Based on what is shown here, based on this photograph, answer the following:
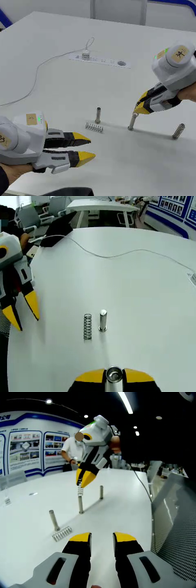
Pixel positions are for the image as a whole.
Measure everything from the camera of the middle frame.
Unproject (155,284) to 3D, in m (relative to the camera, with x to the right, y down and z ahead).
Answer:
(0.166, -0.032, 0.332)

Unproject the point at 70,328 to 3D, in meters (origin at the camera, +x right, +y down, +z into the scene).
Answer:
(-0.058, 0.068, 0.241)

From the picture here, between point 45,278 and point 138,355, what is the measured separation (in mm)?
320

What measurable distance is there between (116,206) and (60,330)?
2.059 meters

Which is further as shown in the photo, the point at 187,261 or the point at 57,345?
the point at 187,261

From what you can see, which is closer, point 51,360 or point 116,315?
point 51,360

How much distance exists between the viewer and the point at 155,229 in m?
3.015

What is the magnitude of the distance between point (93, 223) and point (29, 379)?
348.1cm

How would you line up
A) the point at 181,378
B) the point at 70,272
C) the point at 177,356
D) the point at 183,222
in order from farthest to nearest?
the point at 183,222, the point at 70,272, the point at 177,356, the point at 181,378

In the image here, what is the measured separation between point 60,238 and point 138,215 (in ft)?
7.048

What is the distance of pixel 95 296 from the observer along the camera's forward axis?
298 mm

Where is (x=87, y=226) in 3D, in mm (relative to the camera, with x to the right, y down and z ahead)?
(-273, -1459, 2377)

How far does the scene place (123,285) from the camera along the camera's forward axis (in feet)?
1.061

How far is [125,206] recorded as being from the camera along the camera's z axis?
165.6cm

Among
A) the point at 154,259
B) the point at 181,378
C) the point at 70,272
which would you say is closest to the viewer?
the point at 181,378

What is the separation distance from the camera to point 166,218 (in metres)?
2.389

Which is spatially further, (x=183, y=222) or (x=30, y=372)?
(x=183, y=222)

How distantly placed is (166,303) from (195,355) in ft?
0.501

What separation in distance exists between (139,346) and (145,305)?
0.347 feet

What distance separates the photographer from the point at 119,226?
7.146 ft

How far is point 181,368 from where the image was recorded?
0.170m

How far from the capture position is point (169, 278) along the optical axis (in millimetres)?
359

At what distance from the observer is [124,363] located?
191mm
